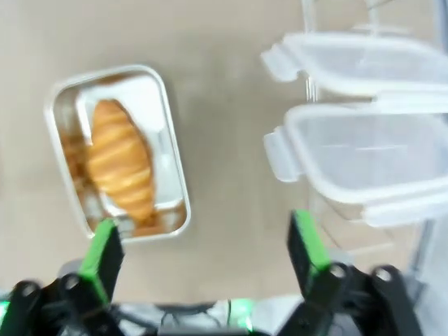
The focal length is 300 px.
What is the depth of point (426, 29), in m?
0.29
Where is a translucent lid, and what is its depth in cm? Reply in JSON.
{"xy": [360, 153], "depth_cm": 24.2}
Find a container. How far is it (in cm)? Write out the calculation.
Location: (135, 85)
Endpoints: (60, 169), (176, 145)
Size in the image = √((176 − 60)² + (169 − 145)²) = 118 px
Actual size ≈ 13.5 cm
Distance from the camera = focal length × actual size / size in the image = 300 × 13.5 / 118 = 34.3 cm
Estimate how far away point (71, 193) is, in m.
0.31
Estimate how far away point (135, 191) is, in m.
0.33
